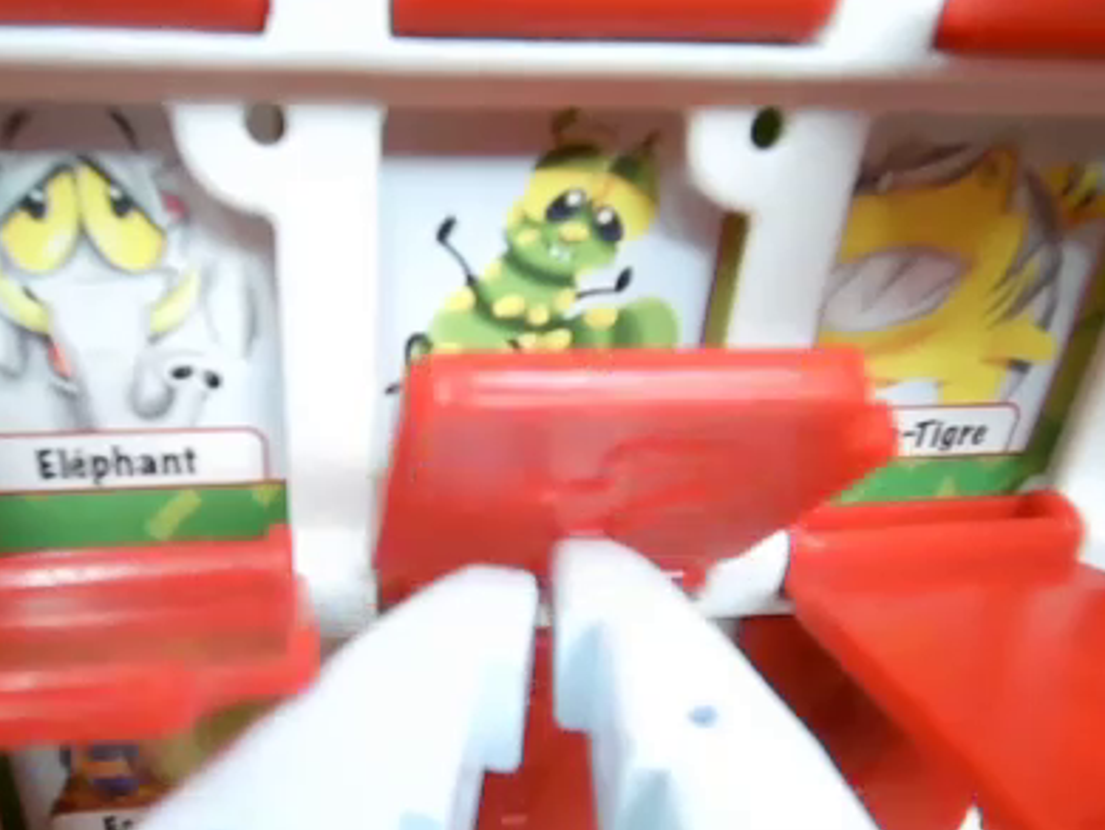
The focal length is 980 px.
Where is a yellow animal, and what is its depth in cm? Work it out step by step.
Position in the image: (953, 236)
Edges: (935, 386), (1000, 145)
Size in pixels = √((1000 - 935)² + (386 - 145)²) = 250 px
Physical size ≈ 1.9 cm
Depth = focal length · physical size / size in pixels = 980 · 1.9 / 250 = 7.4 cm
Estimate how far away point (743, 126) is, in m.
0.063
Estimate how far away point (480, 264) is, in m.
0.070
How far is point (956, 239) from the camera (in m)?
0.075
